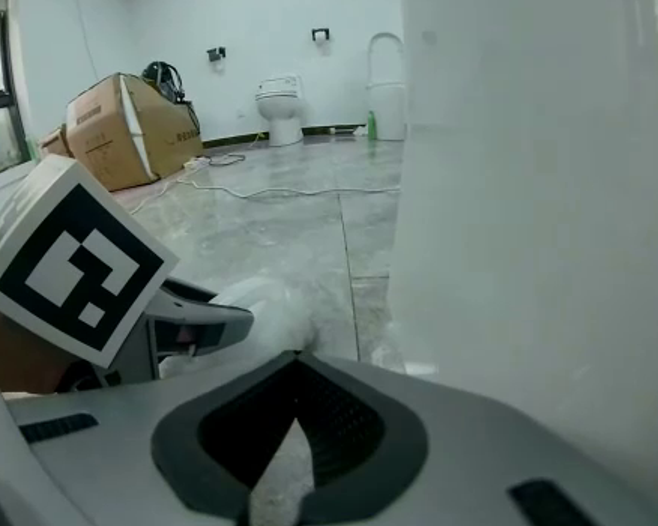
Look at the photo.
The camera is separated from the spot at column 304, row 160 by 1.11 metres.
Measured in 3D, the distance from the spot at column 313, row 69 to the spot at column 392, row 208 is 2.21 metres.
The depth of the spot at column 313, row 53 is 1.72 metres.
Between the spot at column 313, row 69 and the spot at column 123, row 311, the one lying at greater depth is the spot at column 313, row 69.
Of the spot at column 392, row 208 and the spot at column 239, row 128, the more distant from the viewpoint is the spot at column 239, row 128.
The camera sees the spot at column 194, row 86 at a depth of 1.80 metres.
